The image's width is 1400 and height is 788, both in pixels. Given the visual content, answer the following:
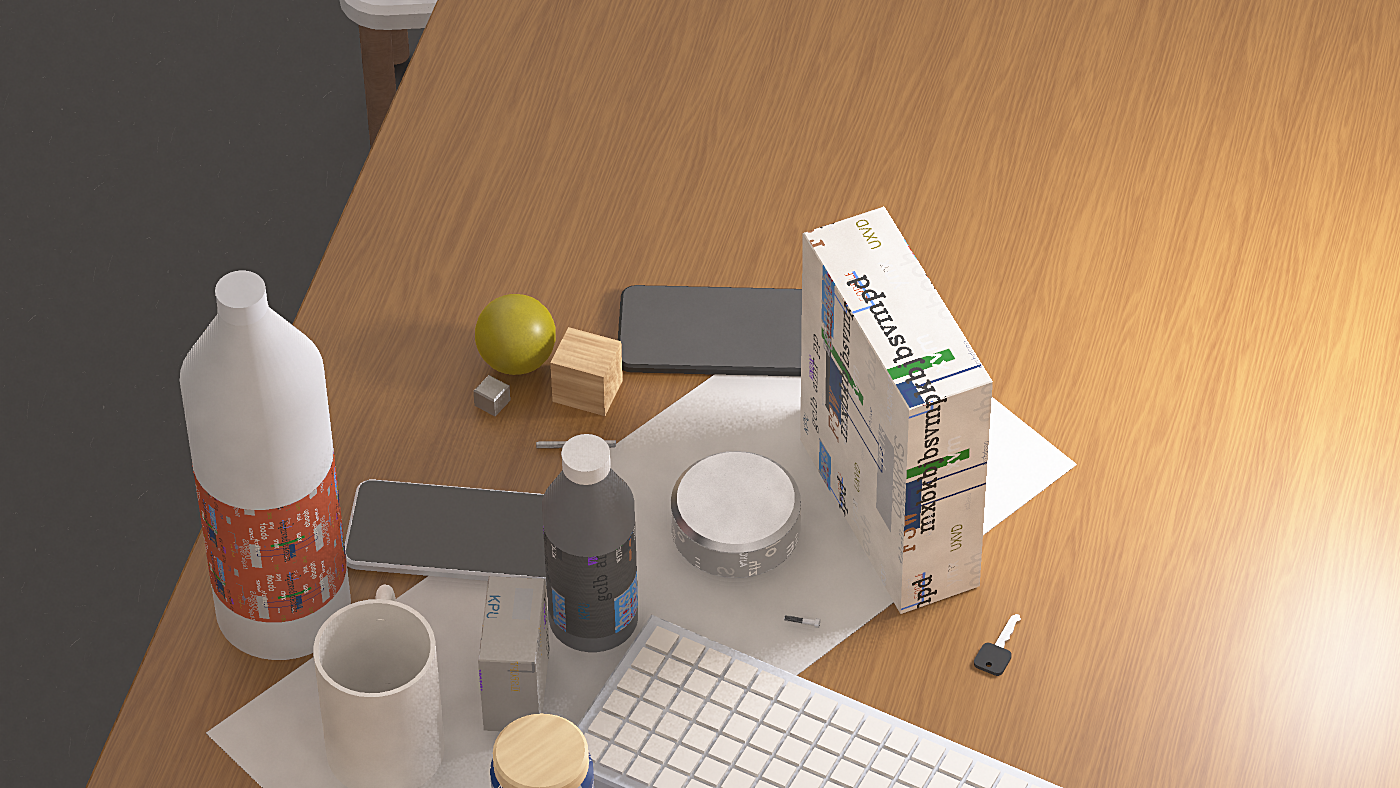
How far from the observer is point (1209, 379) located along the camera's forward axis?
2.971m

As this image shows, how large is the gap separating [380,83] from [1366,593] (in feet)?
4.384

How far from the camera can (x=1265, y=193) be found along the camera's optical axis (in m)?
3.080

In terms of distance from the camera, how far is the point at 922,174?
10.155ft

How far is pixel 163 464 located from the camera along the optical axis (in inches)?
161.21

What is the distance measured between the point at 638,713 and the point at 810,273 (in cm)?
30.0

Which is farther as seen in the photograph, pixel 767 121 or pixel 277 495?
pixel 767 121

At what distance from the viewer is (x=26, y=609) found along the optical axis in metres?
3.987

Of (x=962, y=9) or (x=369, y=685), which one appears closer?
(x=369, y=685)

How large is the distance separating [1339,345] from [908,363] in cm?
41.6

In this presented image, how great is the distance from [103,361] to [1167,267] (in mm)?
1448

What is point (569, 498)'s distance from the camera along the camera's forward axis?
2729 mm

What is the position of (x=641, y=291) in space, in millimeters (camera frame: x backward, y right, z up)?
(-3015, -40, 70)

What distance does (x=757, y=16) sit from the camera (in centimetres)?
319.8

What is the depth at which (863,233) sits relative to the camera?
2779 mm

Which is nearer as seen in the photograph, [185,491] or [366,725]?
[366,725]

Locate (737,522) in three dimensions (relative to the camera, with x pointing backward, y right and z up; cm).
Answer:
(-285.0, 2.4, -8.3)

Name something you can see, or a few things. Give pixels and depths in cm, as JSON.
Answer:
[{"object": "phone", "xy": [445, 531], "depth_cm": 288.2}, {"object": "box", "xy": [513, 650], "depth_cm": 273.5}]
